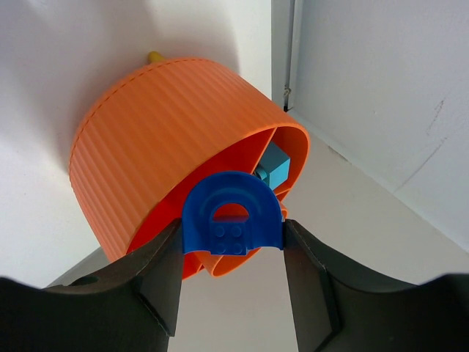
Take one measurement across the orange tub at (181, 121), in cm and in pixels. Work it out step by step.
Physical span ≈ 12.9 cm
Opposite edges: (72, 184), (280, 109)
Apparent span = √((280 - 72)² + (184 - 109)²) = 221 px
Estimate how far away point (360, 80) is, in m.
0.288
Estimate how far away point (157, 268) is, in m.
0.087
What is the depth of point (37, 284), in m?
0.269
